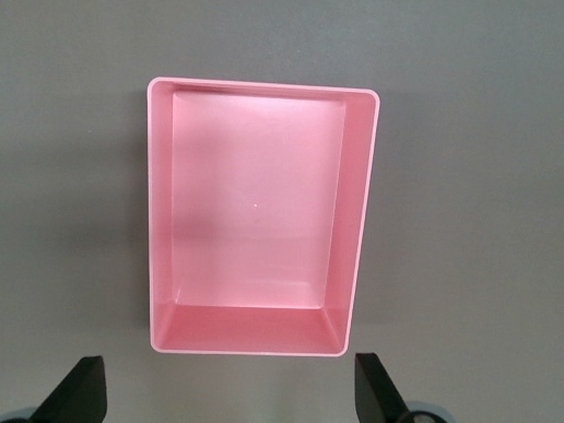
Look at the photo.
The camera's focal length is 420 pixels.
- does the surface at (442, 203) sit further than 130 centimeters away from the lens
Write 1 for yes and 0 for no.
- 0
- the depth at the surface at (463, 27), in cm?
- I'd say 52.9 centimeters.
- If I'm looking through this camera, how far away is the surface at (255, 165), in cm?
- It's 55.2 centimeters away.
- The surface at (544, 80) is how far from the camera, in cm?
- Estimated at 55.7 centimeters.
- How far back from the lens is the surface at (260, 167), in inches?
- Approximately 21.8 inches.
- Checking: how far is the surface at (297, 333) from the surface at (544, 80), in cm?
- About 45.8 centimeters, straight-line.
